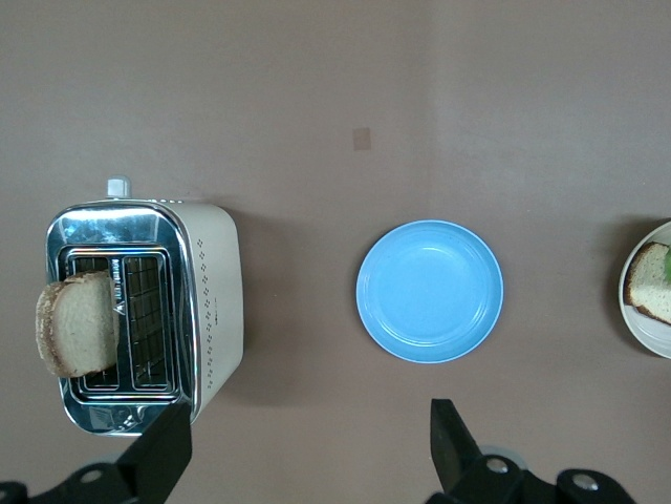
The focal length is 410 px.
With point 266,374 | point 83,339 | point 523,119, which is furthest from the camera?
point 266,374

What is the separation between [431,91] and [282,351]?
1.367 feet

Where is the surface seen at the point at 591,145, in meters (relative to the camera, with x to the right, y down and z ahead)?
(0.340, -0.149, 0.541)

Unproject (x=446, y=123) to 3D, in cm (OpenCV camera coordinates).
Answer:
(14.5, -18.0, 54.7)

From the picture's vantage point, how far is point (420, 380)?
1.927 feet

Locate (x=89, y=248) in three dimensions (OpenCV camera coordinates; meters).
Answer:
(-0.251, -0.008, 0.405)

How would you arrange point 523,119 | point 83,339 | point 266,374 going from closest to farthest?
point 83,339
point 523,119
point 266,374

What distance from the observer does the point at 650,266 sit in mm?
537

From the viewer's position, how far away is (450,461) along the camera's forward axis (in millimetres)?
121

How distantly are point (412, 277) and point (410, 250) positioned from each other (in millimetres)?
38

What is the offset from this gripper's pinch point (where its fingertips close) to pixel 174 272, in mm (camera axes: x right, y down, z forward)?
(-154, -46, 241)

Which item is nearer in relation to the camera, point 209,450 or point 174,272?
point 174,272

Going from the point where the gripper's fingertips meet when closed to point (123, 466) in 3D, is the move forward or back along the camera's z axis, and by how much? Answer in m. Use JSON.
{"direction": "back", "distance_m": 0.052}

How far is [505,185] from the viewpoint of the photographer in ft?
1.811

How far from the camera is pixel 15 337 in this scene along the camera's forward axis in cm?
61.0

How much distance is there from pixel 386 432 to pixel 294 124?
461 mm

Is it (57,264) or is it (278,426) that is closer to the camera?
(57,264)

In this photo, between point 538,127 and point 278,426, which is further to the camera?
point 278,426

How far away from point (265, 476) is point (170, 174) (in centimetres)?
47.0

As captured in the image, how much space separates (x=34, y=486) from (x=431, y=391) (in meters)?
0.638

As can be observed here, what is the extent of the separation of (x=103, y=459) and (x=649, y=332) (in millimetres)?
824

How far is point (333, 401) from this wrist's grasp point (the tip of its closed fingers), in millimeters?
459

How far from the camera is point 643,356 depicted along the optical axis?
1.864 ft

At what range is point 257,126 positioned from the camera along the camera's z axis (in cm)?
55.9

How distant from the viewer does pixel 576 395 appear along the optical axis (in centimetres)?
57.9

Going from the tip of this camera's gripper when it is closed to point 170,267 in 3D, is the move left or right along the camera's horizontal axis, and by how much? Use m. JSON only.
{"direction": "left", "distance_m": 0.158}

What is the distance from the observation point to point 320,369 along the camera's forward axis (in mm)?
593
